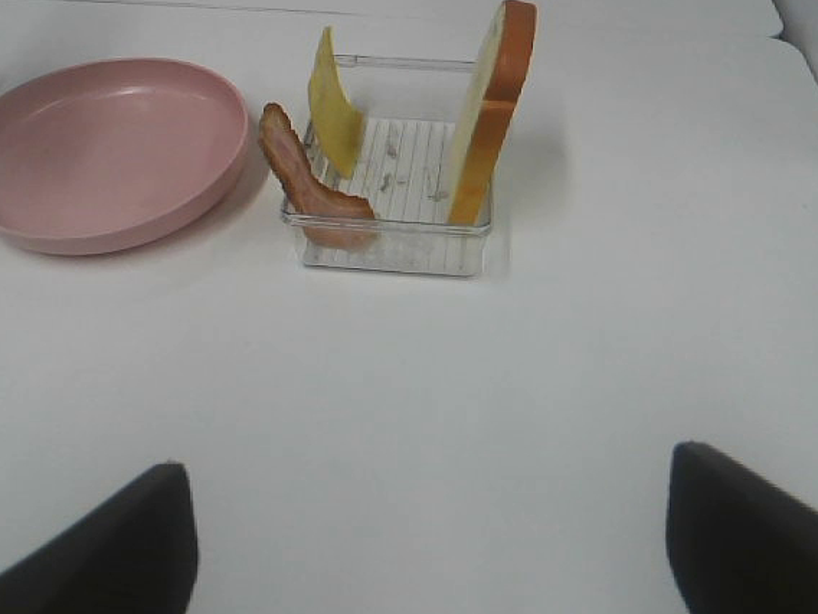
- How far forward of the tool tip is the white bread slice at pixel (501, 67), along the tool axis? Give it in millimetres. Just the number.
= 339
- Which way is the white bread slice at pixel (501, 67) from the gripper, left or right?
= right
